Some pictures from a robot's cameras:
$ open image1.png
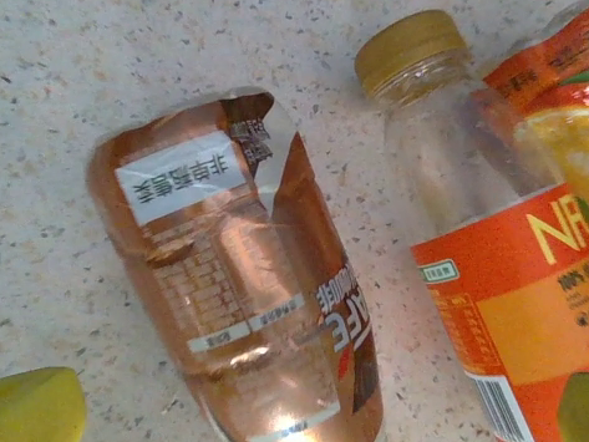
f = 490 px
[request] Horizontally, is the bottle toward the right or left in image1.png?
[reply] Right
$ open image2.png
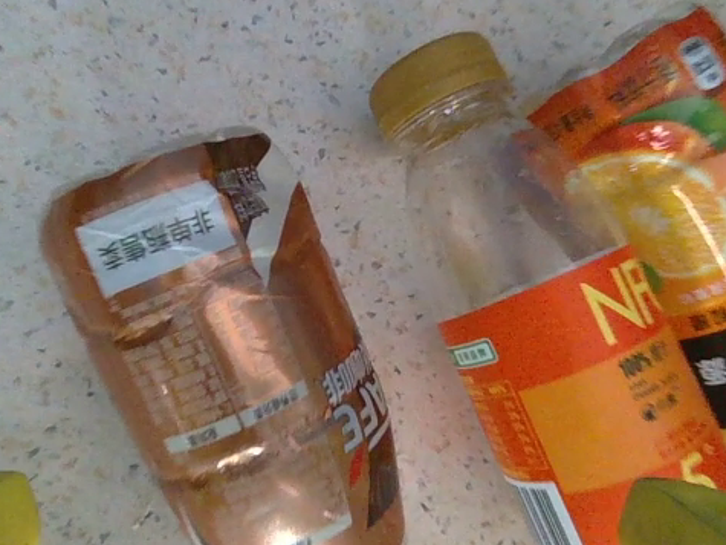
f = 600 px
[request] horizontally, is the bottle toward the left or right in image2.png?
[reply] Right
